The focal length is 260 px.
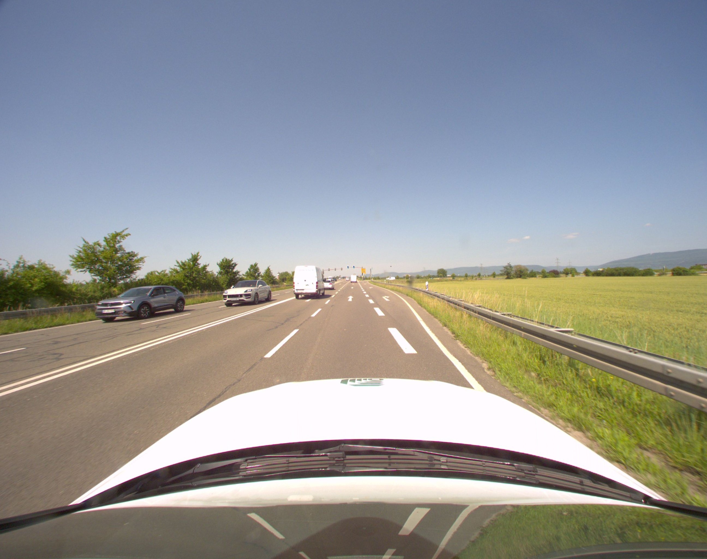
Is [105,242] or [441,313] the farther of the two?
[105,242]

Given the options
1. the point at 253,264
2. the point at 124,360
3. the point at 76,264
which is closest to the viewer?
the point at 124,360

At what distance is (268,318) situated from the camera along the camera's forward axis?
10510 millimetres

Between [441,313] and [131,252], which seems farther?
[131,252]

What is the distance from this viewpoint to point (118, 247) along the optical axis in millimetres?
20949

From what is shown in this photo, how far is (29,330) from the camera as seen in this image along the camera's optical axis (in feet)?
34.1

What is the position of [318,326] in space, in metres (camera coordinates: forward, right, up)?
(8.59, -1.31, -1.57)

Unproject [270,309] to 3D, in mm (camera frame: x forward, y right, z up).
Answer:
(13492, -4474, -1615)

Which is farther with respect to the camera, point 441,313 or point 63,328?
point 63,328

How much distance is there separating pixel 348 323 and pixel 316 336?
6.66 ft

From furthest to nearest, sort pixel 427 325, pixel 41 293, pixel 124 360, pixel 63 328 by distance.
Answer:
pixel 41 293 → pixel 63 328 → pixel 427 325 → pixel 124 360

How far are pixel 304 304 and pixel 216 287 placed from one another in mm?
25364

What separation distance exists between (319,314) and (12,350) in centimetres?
859

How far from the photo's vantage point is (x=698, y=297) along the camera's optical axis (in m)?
21.0

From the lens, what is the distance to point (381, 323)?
8944mm

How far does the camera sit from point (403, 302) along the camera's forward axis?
17.1 metres

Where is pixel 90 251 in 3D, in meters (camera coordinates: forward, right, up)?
(20.31, -20.60, 2.03)

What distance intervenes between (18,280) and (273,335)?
1592cm

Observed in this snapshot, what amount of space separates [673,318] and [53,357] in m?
21.0

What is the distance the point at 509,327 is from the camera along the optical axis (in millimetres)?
5167

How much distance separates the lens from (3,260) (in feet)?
44.7

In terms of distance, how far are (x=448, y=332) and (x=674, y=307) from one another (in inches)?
778

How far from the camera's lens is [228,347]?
234 inches
